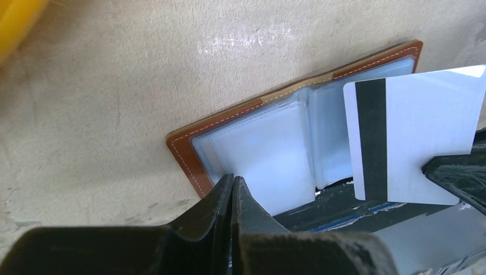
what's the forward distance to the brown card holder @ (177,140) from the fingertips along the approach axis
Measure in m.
0.008 meters
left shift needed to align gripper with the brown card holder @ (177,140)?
yes
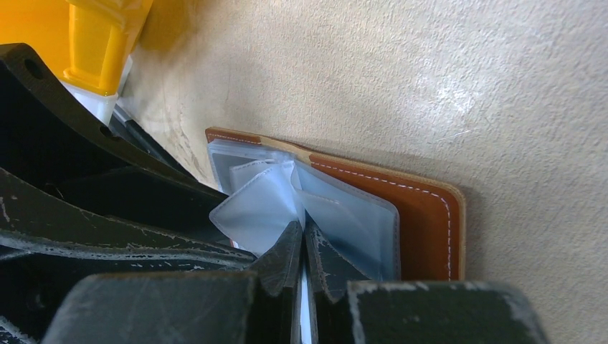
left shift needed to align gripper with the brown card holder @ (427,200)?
no
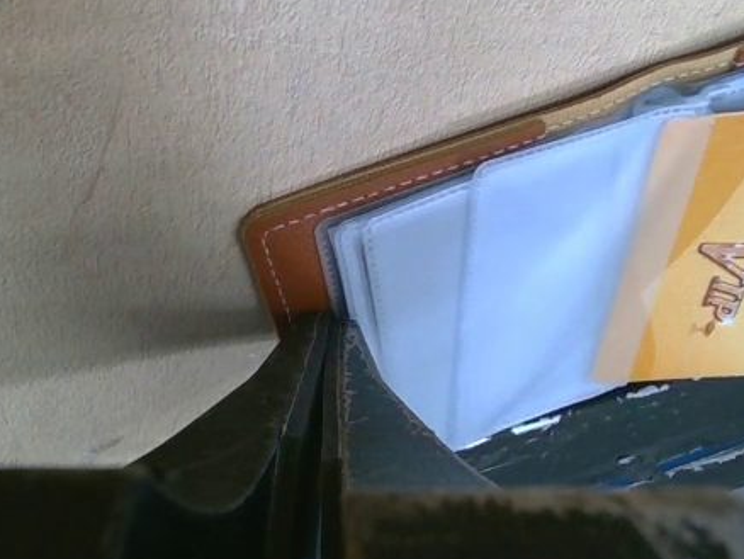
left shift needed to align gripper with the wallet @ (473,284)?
no
